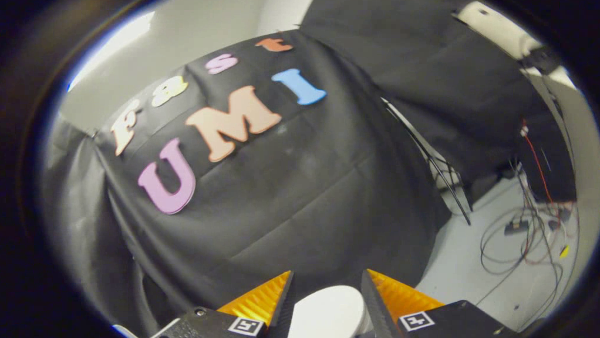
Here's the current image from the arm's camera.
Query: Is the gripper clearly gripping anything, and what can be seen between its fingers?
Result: It isn't clearly gripping anything, though a white rounded object is visible between its fingers.
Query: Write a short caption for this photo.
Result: Colourful letters spell "Fast UMI" on a black cloth in front of a gripper.
Query: Between point (x=189, y=197) and point (x=326, y=266), which is nearer the lens?
Result: point (x=326, y=266)
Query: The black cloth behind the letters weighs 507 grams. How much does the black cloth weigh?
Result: 507 grams
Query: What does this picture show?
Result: A fisheye view shows a gripper with orange and black fingers facing a black cloth with colourful letters on it, with loose cables lying on a pale surface to the right.
